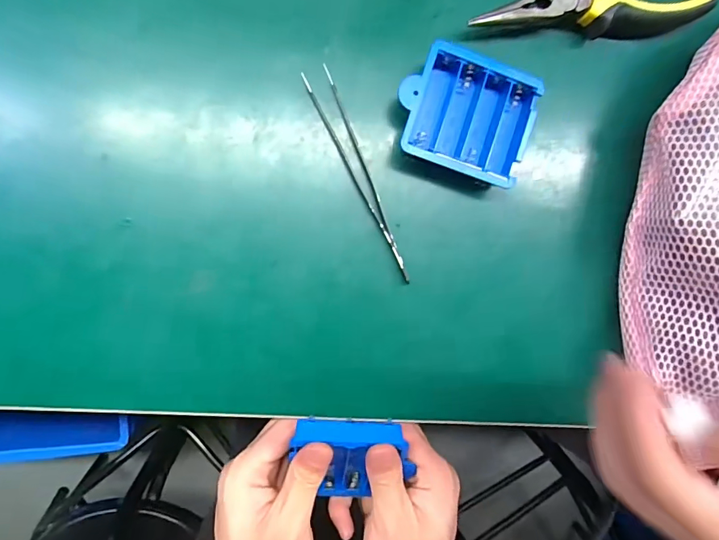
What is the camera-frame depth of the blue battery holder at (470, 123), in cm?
25.2
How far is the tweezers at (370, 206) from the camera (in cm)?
25.5
